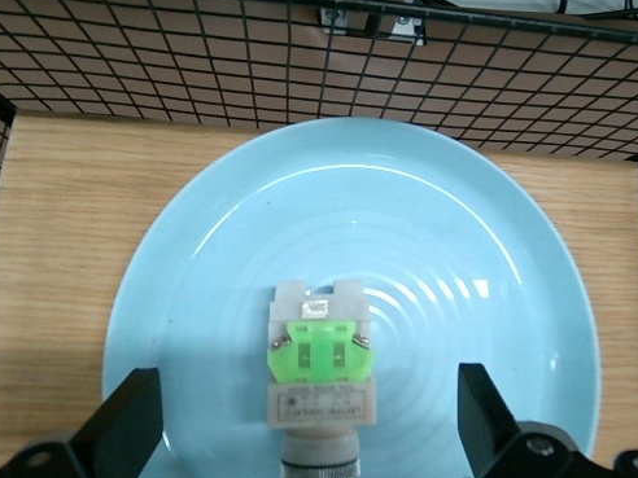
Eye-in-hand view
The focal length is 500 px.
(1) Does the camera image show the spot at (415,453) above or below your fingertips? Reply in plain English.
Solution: In the camera image, the spot at (415,453) is below the fingertips.
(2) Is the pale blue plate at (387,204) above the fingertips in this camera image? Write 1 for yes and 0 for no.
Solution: 1.
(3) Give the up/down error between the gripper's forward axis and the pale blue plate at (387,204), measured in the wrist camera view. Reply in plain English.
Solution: I'd say 0.050 metres up.
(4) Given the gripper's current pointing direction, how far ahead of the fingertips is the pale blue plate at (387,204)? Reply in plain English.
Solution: 0.060 metres or so.
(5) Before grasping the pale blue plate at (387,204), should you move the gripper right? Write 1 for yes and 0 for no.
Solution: 1
